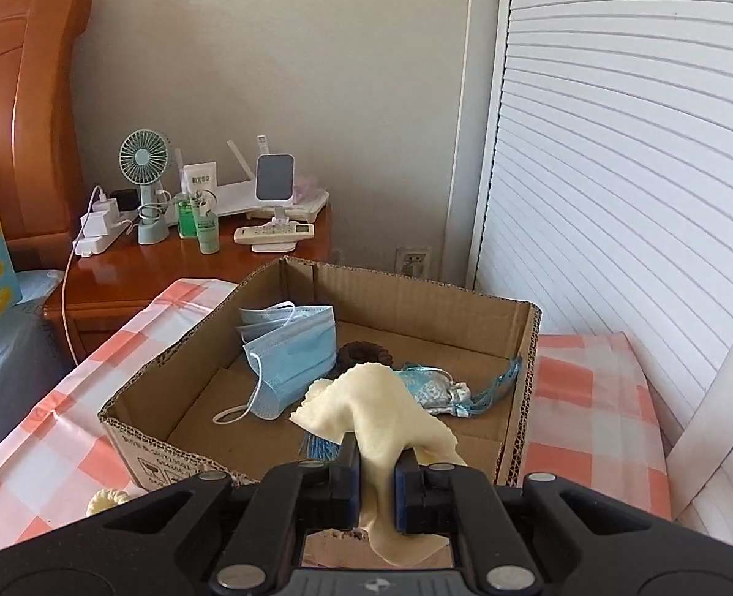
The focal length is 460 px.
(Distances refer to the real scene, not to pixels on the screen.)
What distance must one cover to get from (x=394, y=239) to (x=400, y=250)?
33 mm

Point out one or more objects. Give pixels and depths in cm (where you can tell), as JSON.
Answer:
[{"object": "pale yellow cloth", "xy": [378, 422], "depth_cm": 13.4}, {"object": "open cardboard box", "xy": [166, 459], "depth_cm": 23.5}, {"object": "wooden nightstand", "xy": [179, 269]}]

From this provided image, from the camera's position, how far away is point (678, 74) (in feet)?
1.093

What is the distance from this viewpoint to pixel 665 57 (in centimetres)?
34.5

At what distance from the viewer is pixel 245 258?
2.373 feet

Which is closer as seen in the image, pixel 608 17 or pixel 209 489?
pixel 209 489

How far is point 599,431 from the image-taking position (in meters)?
0.339

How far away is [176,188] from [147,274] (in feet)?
0.910

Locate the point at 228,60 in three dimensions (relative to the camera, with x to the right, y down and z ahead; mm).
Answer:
(-283, -490, 819)

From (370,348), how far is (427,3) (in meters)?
0.764

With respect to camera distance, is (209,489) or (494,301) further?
(494,301)

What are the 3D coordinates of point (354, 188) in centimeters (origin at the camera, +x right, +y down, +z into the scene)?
(-2.8, -24.2, 99.5)

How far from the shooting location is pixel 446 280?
3.661ft

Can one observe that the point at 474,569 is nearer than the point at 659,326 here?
Yes

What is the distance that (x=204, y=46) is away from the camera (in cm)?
79.5

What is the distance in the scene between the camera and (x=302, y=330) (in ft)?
1.182

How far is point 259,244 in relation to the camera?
74.3 cm

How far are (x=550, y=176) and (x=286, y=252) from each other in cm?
43.9
